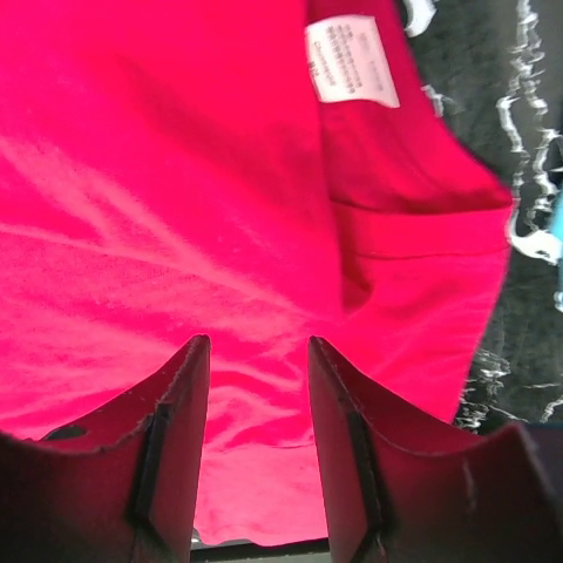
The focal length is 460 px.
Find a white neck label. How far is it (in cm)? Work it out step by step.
Location: (347, 61)
Edge pixels: (312, 77), (385, 56)
Apparent span = √((385 - 312)² + (77 - 56)²) = 76 px
Actual span ≈ 2.4 cm
Distance = focal length × actual span / apparent span = 460 × 2.4 / 76 = 14.5 cm
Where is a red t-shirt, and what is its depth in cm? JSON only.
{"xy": [121, 178], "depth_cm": 17.0}
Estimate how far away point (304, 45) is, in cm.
14.6
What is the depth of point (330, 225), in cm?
17.3
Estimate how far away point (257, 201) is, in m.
0.171
